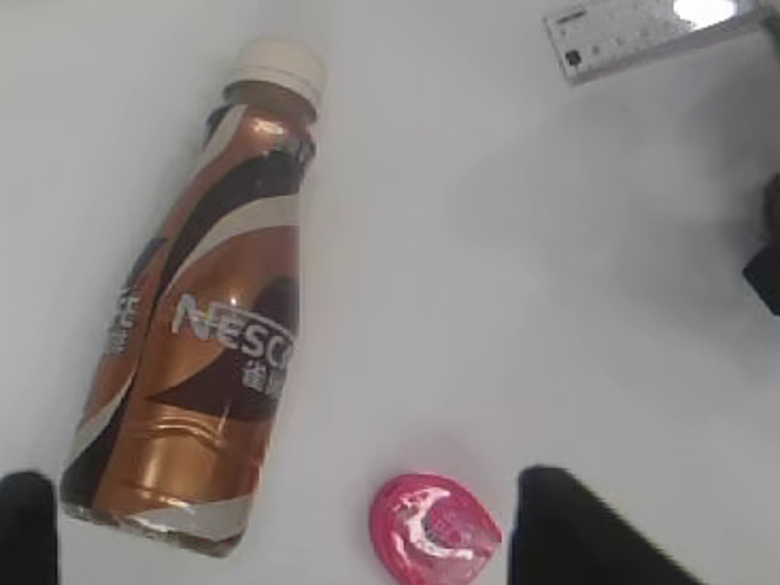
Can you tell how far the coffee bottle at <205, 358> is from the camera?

About 300 mm.

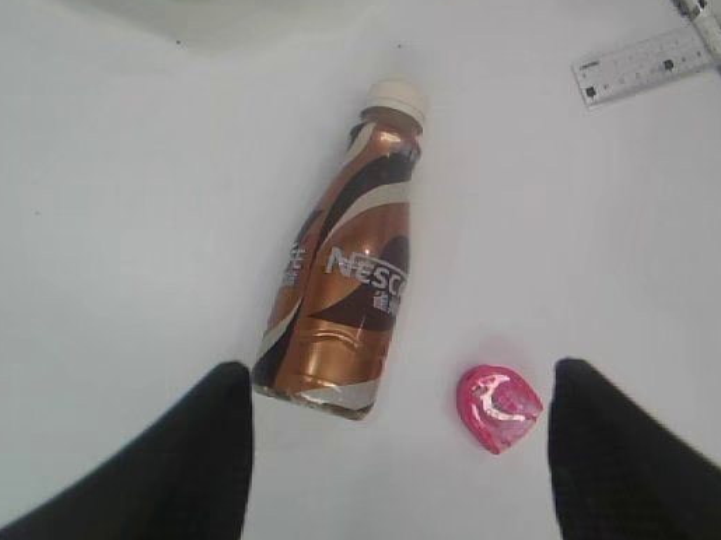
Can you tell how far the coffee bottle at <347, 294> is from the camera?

About 299 mm.

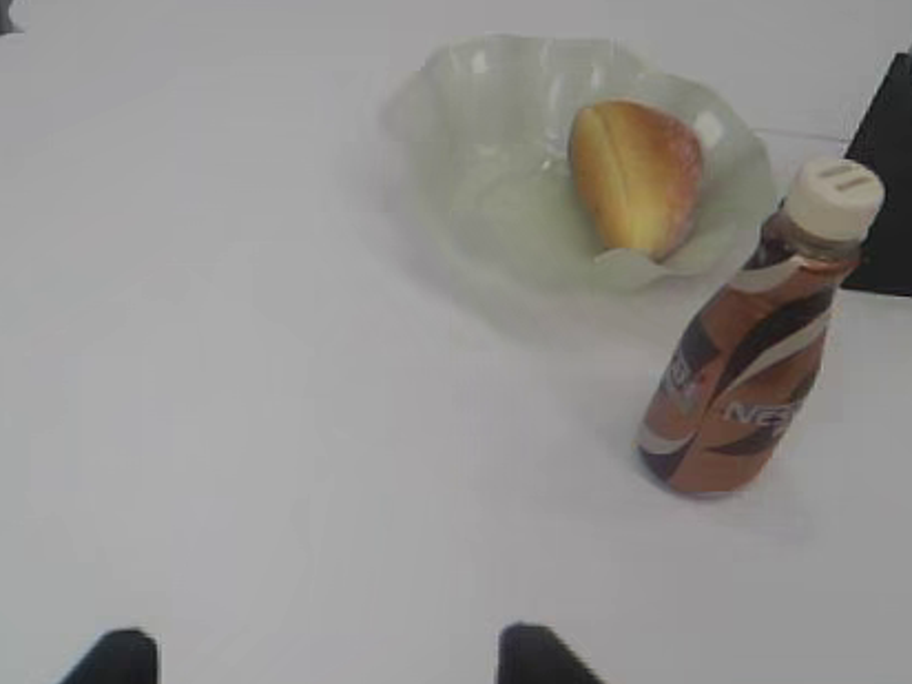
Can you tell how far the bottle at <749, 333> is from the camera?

About 444 mm.

